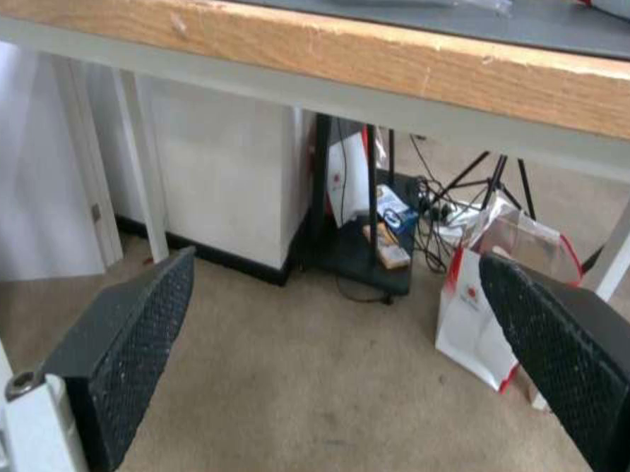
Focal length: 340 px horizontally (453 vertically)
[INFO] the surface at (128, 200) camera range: 127.7 centimetres
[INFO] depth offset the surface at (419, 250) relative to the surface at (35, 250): 29.8 centimetres
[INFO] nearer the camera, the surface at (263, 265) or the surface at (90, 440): the surface at (90, 440)
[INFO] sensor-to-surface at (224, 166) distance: 108.3 centimetres
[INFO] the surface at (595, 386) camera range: 7.8 centimetres
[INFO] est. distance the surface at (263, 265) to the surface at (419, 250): 64.3 centimetres
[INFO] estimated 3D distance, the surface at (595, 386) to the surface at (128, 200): 143.1 centimetres
